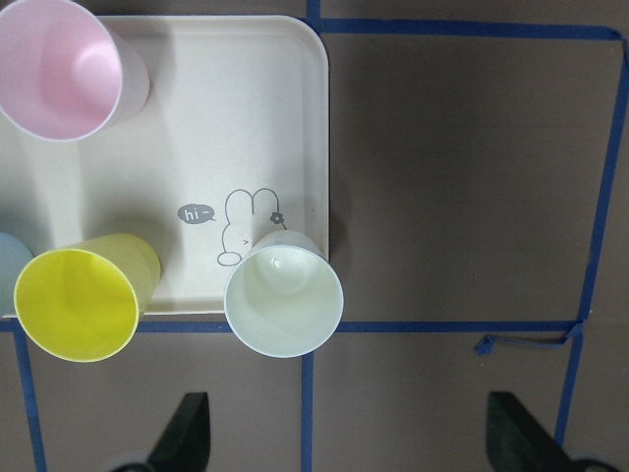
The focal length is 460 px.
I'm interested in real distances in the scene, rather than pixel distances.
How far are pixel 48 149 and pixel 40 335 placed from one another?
0.138 meters

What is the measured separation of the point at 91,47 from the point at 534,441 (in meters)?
0.344

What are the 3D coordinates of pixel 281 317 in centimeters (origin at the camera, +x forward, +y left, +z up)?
(34.4, 2.7, -6.0)

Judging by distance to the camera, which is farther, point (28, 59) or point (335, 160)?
point (335, 160)

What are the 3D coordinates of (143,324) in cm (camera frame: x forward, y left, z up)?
(38.2, 14.5, -7.2)

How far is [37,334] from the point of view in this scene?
29.5 cm

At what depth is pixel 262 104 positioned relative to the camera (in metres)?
0.339

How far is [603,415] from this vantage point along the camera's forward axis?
426 millimetres

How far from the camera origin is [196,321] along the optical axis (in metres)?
0.385

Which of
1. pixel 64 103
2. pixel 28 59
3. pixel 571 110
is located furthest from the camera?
pixel 571 110

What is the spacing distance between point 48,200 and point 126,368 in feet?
0.503

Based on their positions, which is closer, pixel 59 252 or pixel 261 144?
pixel 59 252

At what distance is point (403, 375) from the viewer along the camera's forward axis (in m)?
0.406

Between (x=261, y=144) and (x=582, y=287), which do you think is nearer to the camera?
(x=261, y=144)

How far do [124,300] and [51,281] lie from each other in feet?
0.182

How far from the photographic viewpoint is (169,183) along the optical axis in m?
0.351

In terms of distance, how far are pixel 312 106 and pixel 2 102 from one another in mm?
194

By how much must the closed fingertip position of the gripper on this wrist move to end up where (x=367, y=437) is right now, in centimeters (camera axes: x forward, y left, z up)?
(26.1, -3.4, -12.7)

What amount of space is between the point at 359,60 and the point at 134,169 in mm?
188

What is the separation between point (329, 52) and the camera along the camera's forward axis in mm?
333

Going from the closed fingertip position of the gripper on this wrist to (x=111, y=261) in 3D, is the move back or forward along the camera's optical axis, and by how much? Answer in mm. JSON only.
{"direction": "forward", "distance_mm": 123}

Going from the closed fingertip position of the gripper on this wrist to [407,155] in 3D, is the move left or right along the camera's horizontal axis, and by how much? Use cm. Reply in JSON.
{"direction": "right", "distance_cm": 5.8}

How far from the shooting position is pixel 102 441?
16.14 inches

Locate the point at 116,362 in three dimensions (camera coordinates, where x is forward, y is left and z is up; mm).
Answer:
(390, 172, -107)

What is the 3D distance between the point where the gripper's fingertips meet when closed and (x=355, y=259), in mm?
221

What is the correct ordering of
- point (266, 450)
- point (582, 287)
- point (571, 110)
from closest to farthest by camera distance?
point (571, 110) < point (582, 287) < point (266, 450)

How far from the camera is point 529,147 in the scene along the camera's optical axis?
0.357 m
